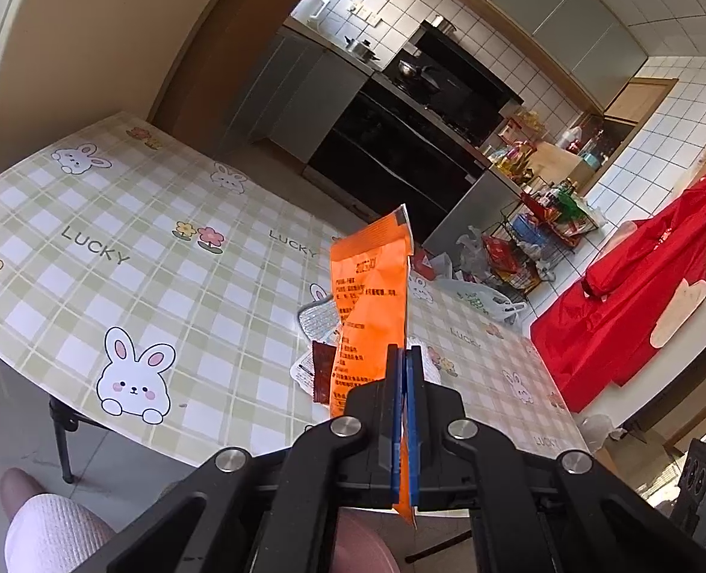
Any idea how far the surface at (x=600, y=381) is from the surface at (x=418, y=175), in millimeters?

Approximately 1620 millimeters

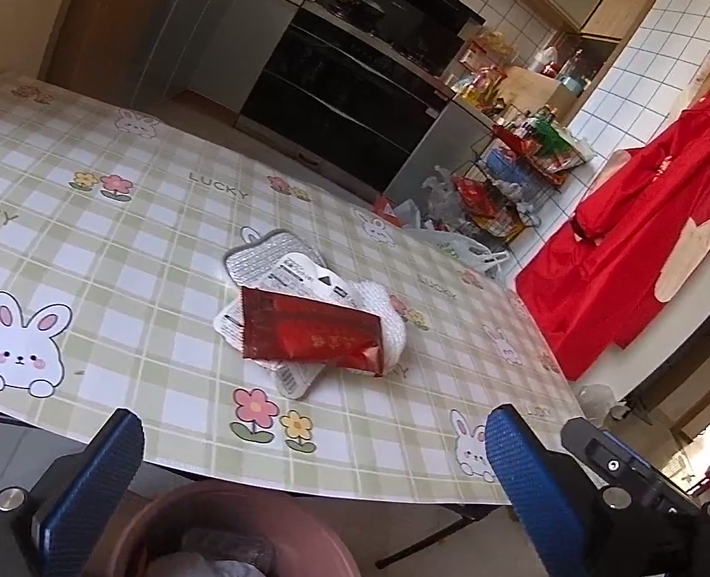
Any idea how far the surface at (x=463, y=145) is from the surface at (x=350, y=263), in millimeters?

Approximately 1773 millimeters

